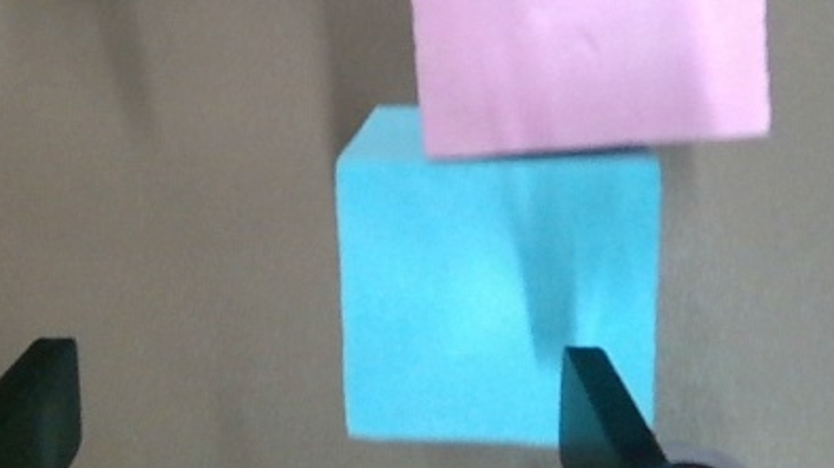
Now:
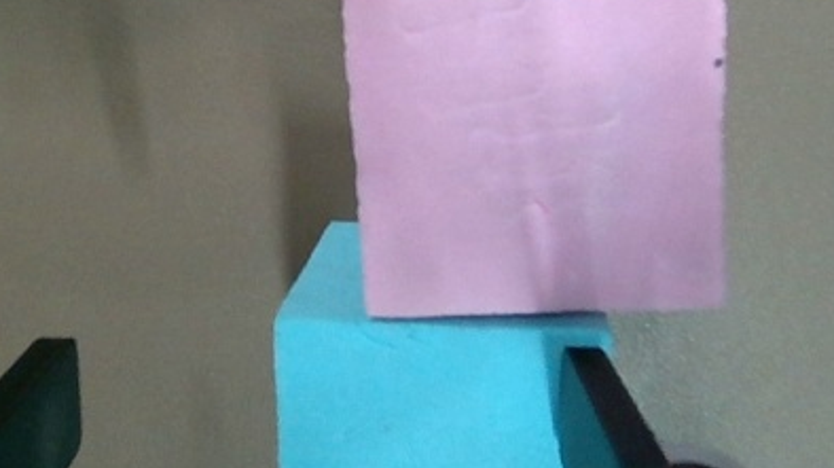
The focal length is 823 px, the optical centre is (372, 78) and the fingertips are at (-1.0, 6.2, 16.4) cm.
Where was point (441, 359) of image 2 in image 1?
[496, 197]
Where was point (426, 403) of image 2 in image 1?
[483, 241]
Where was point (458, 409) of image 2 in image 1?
[513, 247]
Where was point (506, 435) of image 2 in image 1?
[559, 272]
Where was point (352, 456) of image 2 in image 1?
[413, 295]
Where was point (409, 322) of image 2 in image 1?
[464, 163]
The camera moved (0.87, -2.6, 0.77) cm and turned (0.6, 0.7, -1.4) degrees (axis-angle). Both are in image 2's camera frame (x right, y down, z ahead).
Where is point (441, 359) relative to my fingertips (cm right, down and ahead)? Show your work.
Same point in image 1: (496, 197)
Lens distortion: small
Without the rotation = (496, 197) rotated by (-0.6, -0.7, 1.4) degrees = (483, 208)
Parallax in y = 208 − 359 = -151 px
Pixels from centre = 208 − 78 = 130 px
Depth = (focal length × move down − pixels from centre × move ahead) ÷ parallax = (823 × (-2.6) − 130 × 0.77) ÷ (-151) = (-2139.8 − 100.1) ÷ (-151) = -2239.9 ÷ (-151) = 14.8 cm
Right of the camera = (x − centre x) × depth ÷ focal length = (441 − 372) × 14.8 ÷ 823 = 1.2 cm
Down from the camera = (y − centre y) × depth ÷ focal length = (359 − 78) × 14.8 ÷ 823 = 5.1 cm
Offset = (right, down, depth) − fingertips = (1.2, 5.1, 14.8) − (-1.0, 6.2, 16.4) = (2.2, -1.1, -1.6) cm
Between the fingers? maybe
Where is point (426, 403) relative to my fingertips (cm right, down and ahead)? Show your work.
Same point in image 1: (483, 241)
Lens distortion: small
Without the rotation = (483, 241) rotated by (-0.6, -0.7, 1.4) degrees = (469, 252)
Parallax in y = 252 − 403 = -151 px
Pixels from centre = 252 − 78 = 174 px
Depth = (focal length × move down − pixels from centre × move ahead) ÷ parallax = (823 × (-2.6) − 174 × 0.77) ÷ (-151) = (-2139.8 − 133.98) ÷ (-151) = -2273.78 ÷ (-151) = 15.1 cm
Right of the camera = (x − centre x) × depth ÷ focal length = (426 − 372) × 15.1 ÷ 823 = 1.0 cm
Down from the camera = (y − centre y) × depth ÷ focal length = (403 − 78) × 15.1 ÷ 823 = 6.0 cm
Offset = (right, down, depth) − fingertips = (1.0, 6.0, 15.1) − (-1.0, 6.2, 16.4) = (2.0, -0.2, -1.3) cm
Between the fingers? maybe
